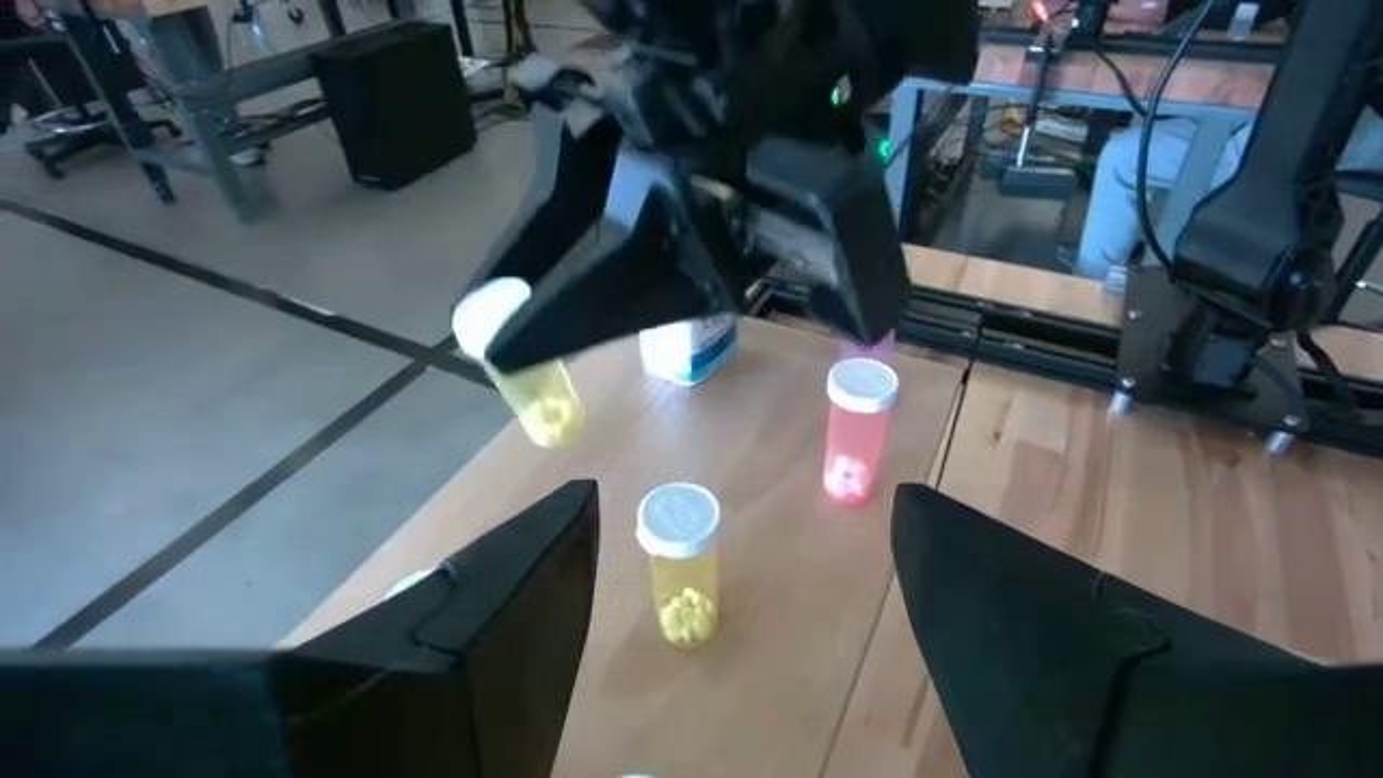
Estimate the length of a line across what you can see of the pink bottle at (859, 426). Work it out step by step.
Real span ≈ 2.4 cm
Edges: (829, 426), (890, 427)
Apparent span = √((890 − 829)² + (427 − 426)²) = 61 px
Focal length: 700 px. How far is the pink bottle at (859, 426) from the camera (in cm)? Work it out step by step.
Distance = focal length × real span ÷ apparent span = 700 × 2.4 ÷ 61 = 27.5 cm
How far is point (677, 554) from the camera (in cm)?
21.7
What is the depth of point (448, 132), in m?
3.115
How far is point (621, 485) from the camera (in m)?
0.315
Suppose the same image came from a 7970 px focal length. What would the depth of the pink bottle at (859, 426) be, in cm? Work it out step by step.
Distance = focal length × real span ÷ apparent span = 7970 × 2.4 ÷ 61 = 313.6 cm
